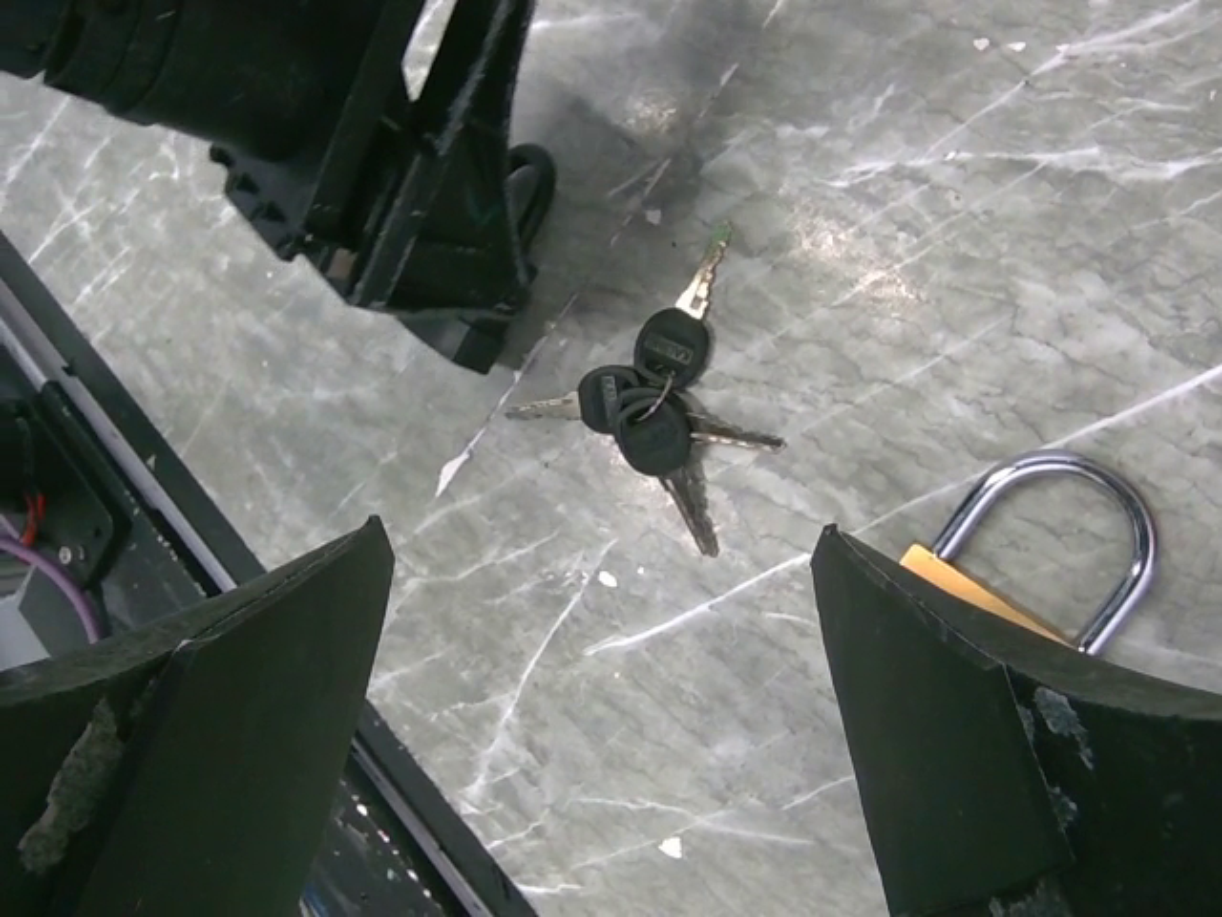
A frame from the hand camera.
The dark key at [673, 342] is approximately 28 millimeters in width.
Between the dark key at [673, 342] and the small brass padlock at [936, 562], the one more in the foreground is the small brass padlock.
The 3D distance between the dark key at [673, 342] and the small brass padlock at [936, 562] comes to 119 millimeters.
